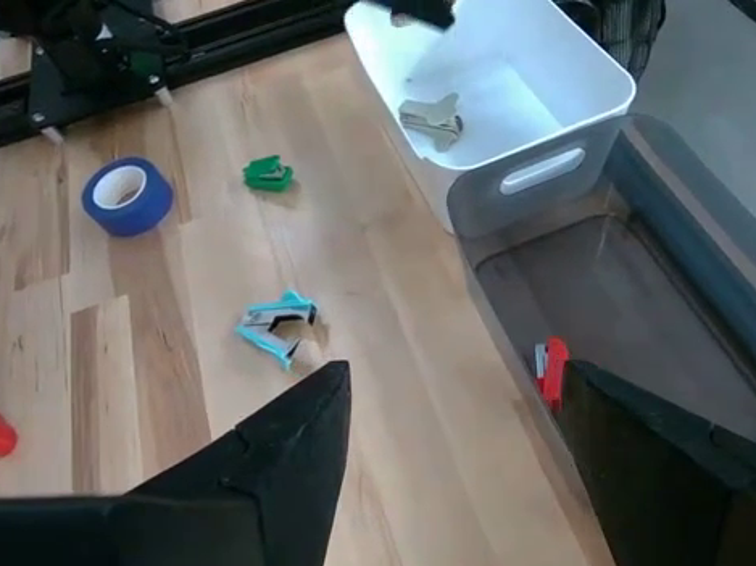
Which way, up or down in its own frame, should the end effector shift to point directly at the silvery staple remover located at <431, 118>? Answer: Shift up.
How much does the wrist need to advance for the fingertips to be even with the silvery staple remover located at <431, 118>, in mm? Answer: Looks like 330 millimeters.
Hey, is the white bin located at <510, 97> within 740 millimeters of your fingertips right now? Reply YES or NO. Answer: YES
